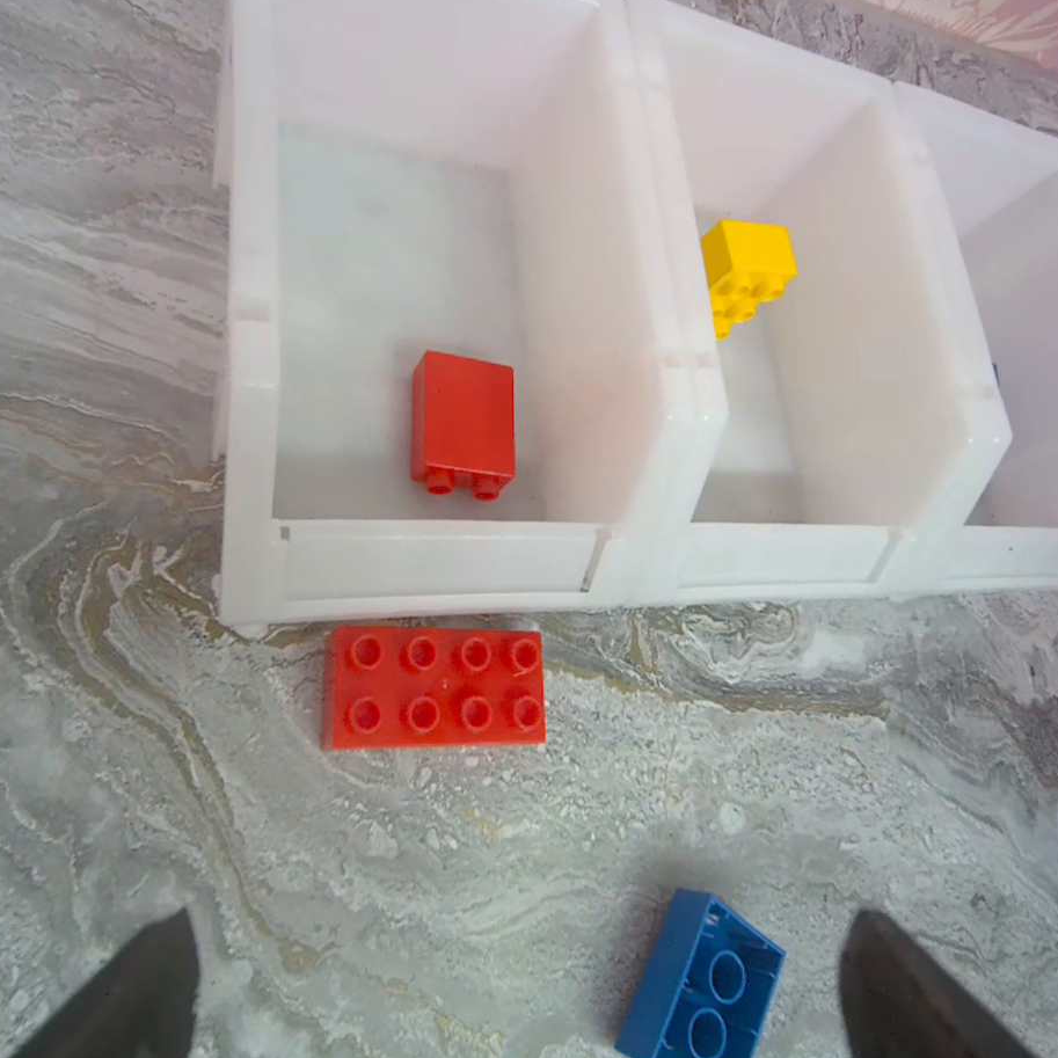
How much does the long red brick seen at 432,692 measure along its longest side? 6.5 cm.
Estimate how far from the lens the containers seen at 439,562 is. 21.6 cm.
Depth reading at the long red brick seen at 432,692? 22.7 cm.
